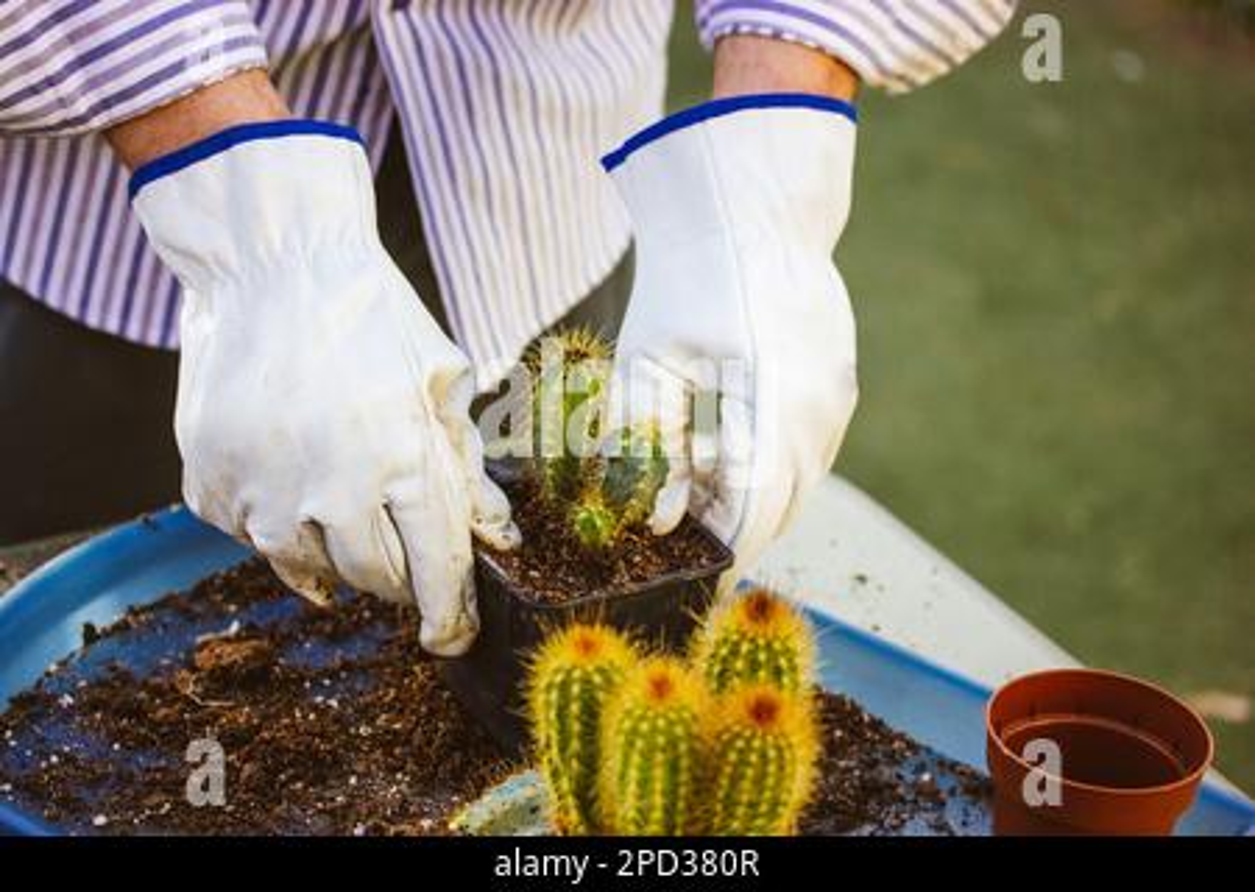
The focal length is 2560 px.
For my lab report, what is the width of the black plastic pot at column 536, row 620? 10.4 cm.
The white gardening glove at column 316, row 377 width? 10.7 cm.
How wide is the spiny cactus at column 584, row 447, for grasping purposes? 4.8 cm.
